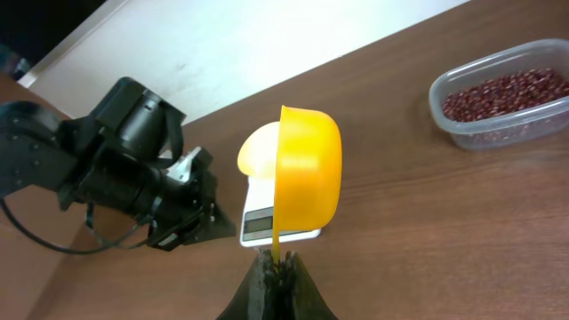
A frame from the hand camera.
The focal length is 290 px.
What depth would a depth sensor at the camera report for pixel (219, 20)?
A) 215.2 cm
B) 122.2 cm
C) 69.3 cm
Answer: C)
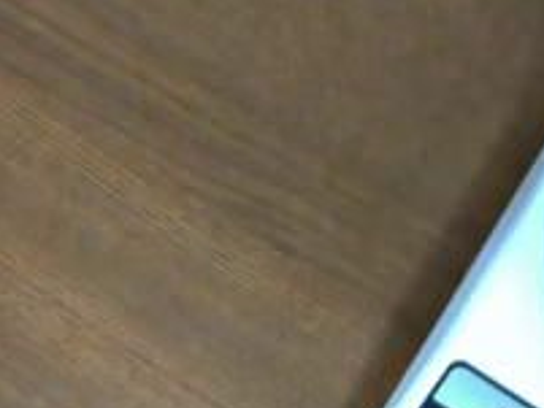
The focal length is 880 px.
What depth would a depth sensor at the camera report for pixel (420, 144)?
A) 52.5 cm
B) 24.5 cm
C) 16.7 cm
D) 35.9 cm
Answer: D)
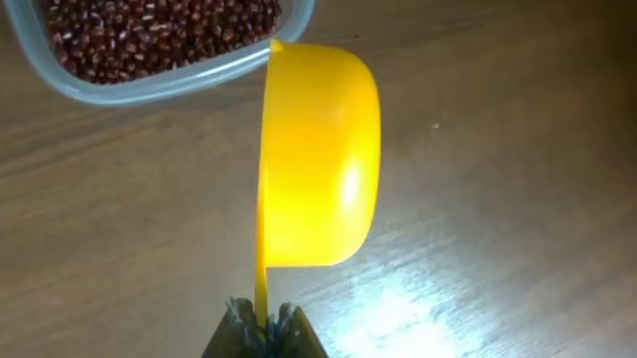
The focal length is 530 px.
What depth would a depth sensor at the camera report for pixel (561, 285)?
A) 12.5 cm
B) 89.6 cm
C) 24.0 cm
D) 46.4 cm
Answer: D)
